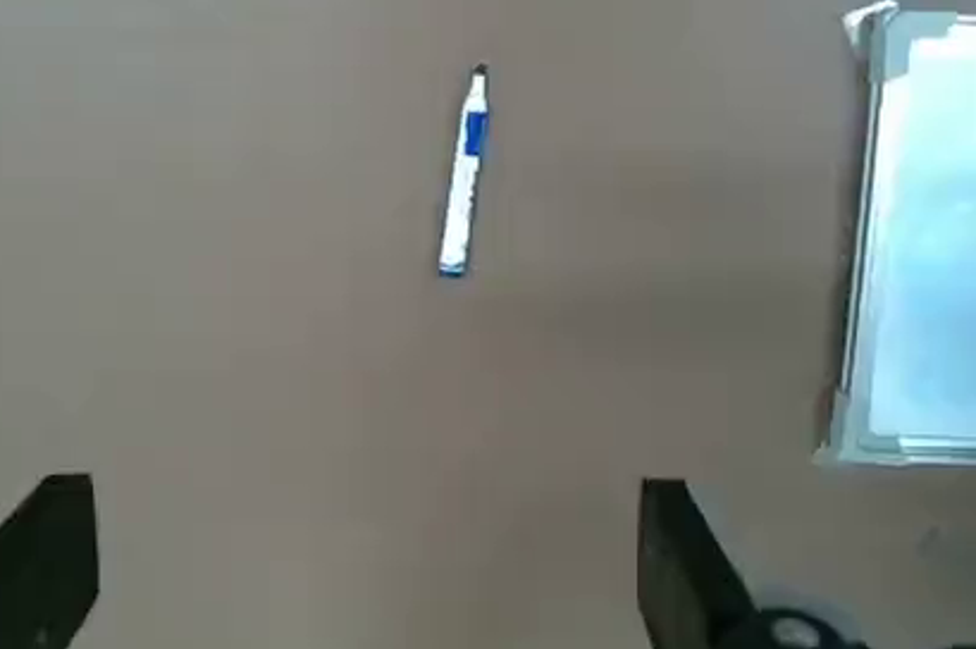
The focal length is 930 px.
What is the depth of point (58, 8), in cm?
59.2
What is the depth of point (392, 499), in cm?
62.8
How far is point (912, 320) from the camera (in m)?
0.600
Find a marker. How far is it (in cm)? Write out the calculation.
Pixel: (473, 113)
Opposite edges: (450, 276), (481, 66)
Span in the image = √((481 - 450)² + (276 - 66)²) = 212 px
True span ≈ 13.7 cm
Depth = focal length · true span / span in the image = 930 · 13.7 / 212 = 60.1 cm
